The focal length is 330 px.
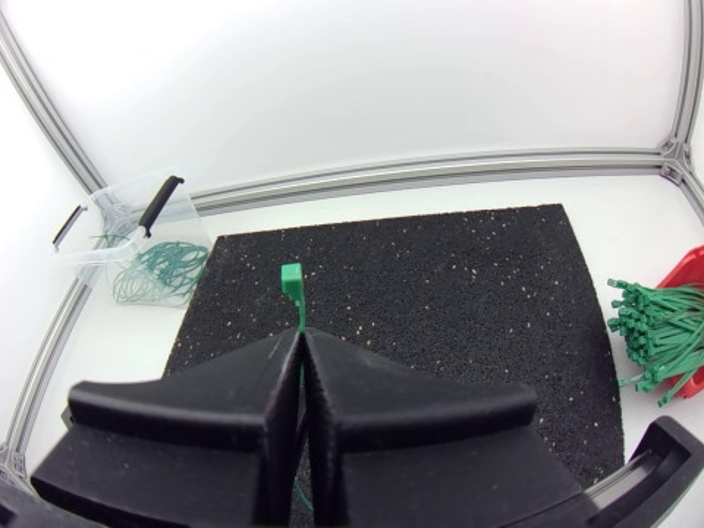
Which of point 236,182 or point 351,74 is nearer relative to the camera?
point 351,74

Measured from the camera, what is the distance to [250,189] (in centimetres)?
62.3

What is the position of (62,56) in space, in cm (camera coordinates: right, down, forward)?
(-57.0, -42.2, 37.8)

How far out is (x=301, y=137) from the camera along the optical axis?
55.9 centimetres

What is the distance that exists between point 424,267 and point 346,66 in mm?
323

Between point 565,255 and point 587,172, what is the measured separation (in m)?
0.229

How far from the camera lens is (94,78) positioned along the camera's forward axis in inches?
17.12

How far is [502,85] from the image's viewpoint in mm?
444

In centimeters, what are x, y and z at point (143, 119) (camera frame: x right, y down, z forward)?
(-40.9, -28.9, 52.4)

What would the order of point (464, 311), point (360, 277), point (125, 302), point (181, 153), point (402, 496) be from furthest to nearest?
point (181, 153), point (125, 302), point (360, 277), point (464, 311), point (402, 496)

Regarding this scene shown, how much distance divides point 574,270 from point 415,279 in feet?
0.746

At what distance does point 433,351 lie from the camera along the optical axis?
369 mm

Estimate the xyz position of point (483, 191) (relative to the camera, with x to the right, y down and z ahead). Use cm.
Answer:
(22.7, -12.0, 53.0)

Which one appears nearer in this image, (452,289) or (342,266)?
(452,289)

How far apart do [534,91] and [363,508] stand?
1.954 feet

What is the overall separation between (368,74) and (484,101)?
0.196 metres

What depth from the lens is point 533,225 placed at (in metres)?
0.445

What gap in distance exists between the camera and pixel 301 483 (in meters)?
0.295

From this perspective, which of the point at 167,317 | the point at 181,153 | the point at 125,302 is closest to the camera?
the point at 167,317

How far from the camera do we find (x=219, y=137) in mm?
563

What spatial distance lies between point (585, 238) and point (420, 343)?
311mm

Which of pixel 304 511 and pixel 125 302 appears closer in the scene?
pixel 304 511

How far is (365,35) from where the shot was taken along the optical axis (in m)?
0.407
